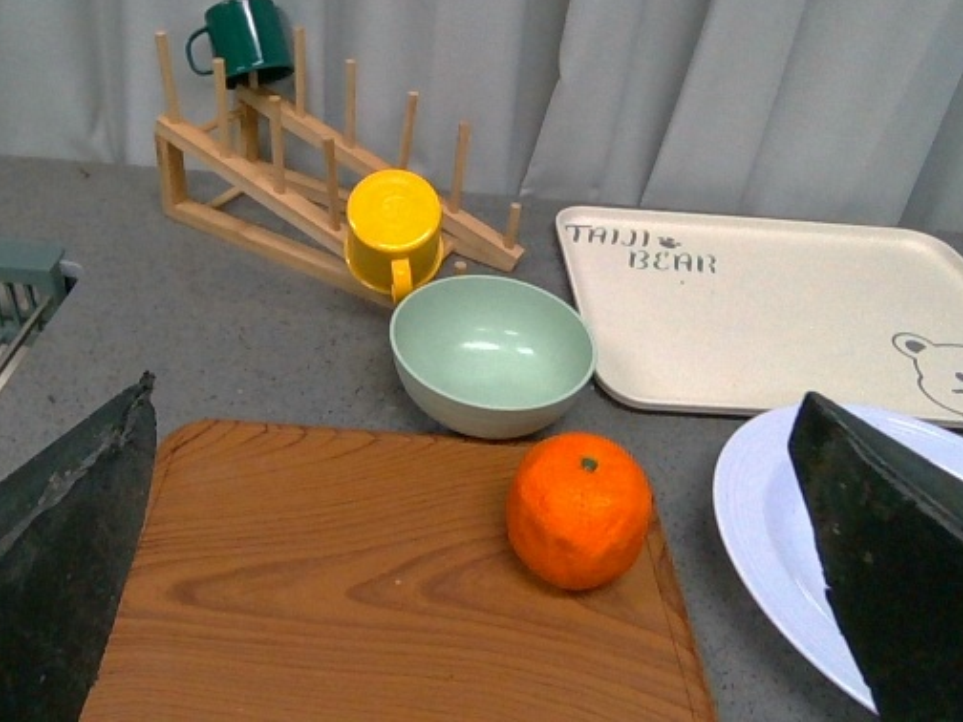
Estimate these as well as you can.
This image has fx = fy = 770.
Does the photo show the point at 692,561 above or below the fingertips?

below

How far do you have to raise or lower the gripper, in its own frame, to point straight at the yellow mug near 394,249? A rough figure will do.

18 cm down

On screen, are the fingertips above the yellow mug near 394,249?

no

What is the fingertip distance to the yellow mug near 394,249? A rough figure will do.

43 cm

